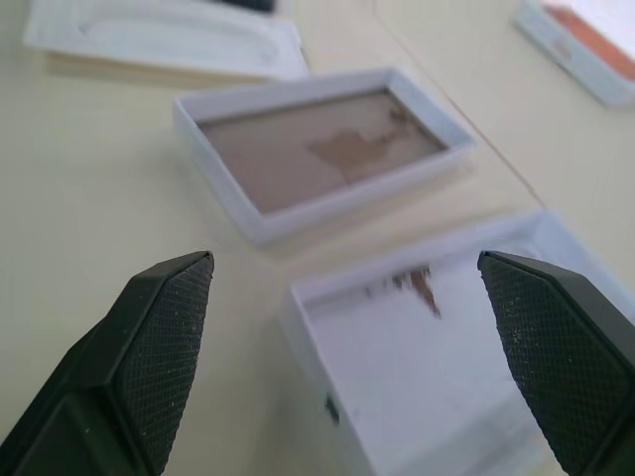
Can you tell how far the point at (545, 431) is from the camera, in inches? Leave out the unit.

2.9

Length of the straight line joining the point at (582, 297) and the point at (545, 431), in inches? Leave out the unit.

1.1

Measure the straight-line distance from the point at (204, 260) to the point at (161, 302). Give it in inches. Leave out the unit.

1.1

Please estimate how far the point at (529, 289) lies from the point at (547, 28). Give it in inches. Leave out the unit.

21.6

Say which is nearer to the lens: the point at (529, 289) or the point at (408, 313).

point at (529, 289)

What is the distance between the camera and the point at (547, 28), in inches? Leave out the unit.

19.1

If I'm looking through this camera, how far away is the point at (582, 297), in inches? Leave out the unit.

2.7

